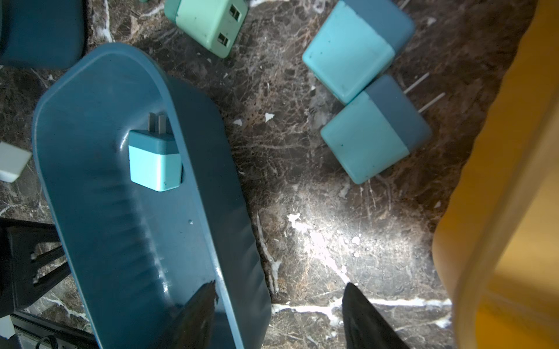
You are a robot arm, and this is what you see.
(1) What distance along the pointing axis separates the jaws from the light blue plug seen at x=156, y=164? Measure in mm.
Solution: The light blue plug seen at x=156, y=164: 88 mm.
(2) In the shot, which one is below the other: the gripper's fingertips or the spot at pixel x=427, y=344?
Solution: In the shot, the spot at pixel x=427, y=344 is below the gripper's fingertips.
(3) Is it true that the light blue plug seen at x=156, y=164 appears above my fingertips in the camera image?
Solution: Yes.
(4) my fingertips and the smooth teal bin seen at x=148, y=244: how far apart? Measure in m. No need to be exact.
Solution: About 0.19 m from the smooth teal bin seen at x=148, y=244.
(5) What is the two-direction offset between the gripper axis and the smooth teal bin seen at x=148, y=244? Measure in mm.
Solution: The in-plane displacement from the gripper axis to the smooth teal bin seen at x=148, y=244 amounts to 145 mm left and 73 mm down.
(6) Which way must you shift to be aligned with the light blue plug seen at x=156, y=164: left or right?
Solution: The light blue plug seen at x=156, y=164? left.
